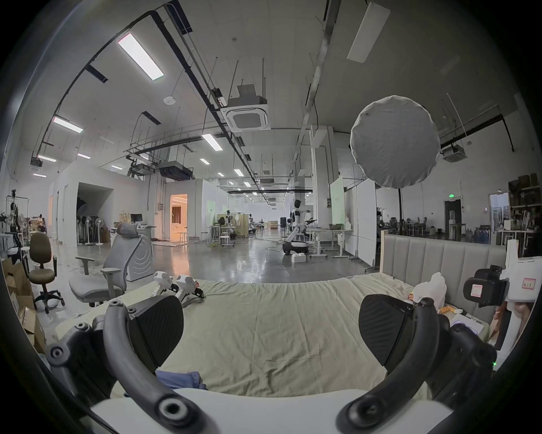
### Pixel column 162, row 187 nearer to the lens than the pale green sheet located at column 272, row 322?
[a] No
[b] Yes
a

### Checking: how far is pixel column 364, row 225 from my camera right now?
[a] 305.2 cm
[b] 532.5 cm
a

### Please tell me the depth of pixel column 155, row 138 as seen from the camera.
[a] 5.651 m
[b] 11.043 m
a

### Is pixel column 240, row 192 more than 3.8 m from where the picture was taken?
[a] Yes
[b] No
a

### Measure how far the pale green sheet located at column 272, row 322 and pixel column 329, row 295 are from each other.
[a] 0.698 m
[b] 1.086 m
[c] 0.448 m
c

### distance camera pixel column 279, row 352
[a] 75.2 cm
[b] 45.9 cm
b

